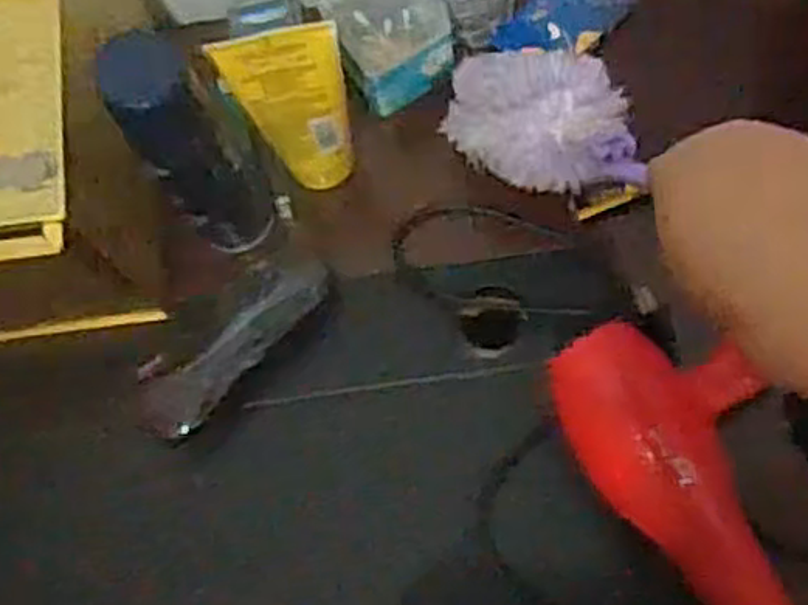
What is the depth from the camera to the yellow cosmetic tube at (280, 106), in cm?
65.1
